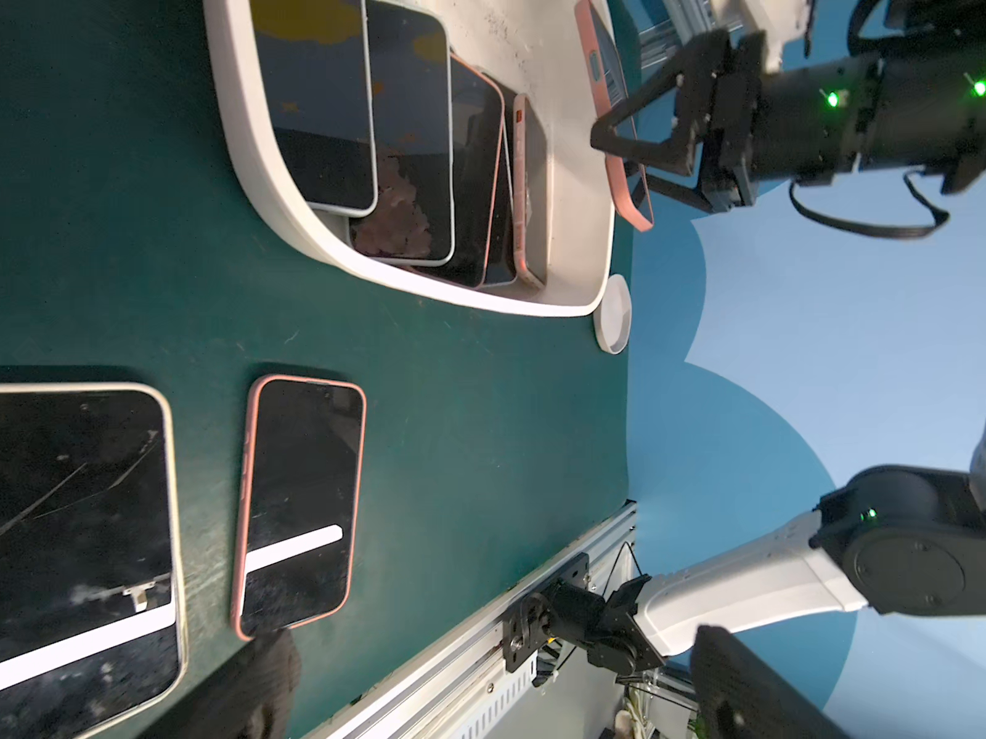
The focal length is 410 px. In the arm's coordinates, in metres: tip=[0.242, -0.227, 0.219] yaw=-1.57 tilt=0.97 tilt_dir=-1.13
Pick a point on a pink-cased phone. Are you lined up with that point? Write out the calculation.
Pink-cased phone: pixel (626, 189)
Going straight down, the gripper lands at: (189, 471)
Offset right in the image: about 0.218 m
Offset up in the image: about 0.159 m
Image right, in the arm's axes = (cos(yaw), sin(yaw)) = (cos(-1.57), sin(-1.57)) = (0.001, -1.000)
Image up, in the arm's axes = (-sin(yaw), cos(yaw)) = (1.000, 0.001)
Move = offset right * image right + offset up * image up = 0.218 * (0.001, -1.000) + 0.159 * (1.000, 0.001) = (0.159, -0.218) m
Target = tip + move = (0.242, -0.227) + (0.159, -0.218) = (0.401, -0.445) m
Length of the move = sqrt(0.159^2 + (-0.218)^2) = 0.270 m
Lined up (within 0.02 m)? 0.270 >= 0.02, so no
